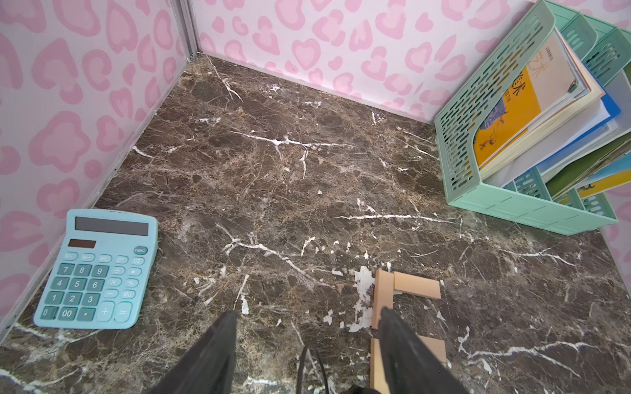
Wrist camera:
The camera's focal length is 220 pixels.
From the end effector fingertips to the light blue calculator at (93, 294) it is 35.0 cm.
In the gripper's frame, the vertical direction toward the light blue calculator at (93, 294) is down.
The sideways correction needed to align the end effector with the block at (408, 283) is 17.8 cm to the right.
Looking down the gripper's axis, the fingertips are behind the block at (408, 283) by 22.2 cm.
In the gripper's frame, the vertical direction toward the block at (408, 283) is down.
